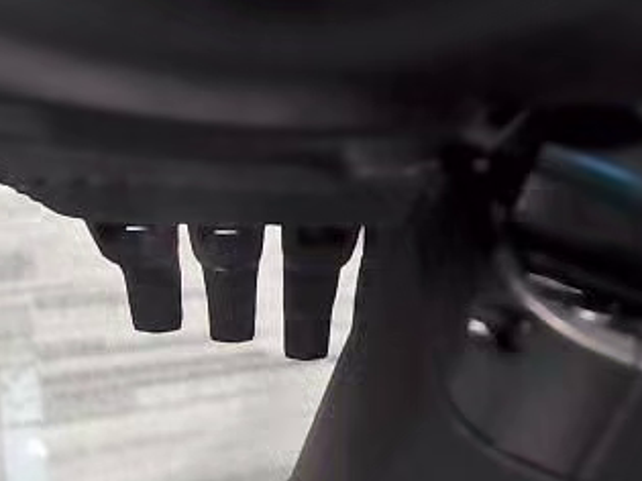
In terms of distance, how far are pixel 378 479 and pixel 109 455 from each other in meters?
0.562

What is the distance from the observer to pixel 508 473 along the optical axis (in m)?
0.067

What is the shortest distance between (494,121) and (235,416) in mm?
615

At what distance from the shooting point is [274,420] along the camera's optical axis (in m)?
0.643

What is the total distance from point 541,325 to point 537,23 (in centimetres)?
2.7

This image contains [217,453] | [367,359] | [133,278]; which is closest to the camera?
[367,359]

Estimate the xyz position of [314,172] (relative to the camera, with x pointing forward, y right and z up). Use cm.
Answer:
(6.5, -0.1, 0.7)

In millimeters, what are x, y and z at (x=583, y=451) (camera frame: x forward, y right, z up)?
(63, 28, -22)

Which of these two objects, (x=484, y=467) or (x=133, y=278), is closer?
(x=484, y=467)

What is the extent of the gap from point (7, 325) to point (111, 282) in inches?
4.37

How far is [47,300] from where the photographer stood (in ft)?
2.017

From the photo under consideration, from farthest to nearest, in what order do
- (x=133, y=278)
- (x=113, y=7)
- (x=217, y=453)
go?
(x=217, y=453), (x=133, y=278), (x=113, y=7)

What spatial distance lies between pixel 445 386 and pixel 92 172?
0.147ft

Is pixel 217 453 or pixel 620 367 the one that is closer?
pixel 620 367

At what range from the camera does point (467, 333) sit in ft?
0.212

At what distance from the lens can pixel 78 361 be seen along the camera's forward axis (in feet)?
1.957

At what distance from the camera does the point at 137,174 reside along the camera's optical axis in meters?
0.066

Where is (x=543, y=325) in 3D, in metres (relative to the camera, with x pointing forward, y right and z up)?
(0.061, 0.022, -0.008)

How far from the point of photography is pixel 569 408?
0.203ft

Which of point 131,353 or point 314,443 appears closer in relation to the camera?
point 314,443

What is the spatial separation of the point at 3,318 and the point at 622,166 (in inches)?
25.10

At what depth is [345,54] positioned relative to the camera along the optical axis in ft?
0.169

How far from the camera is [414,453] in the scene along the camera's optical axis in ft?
0.235
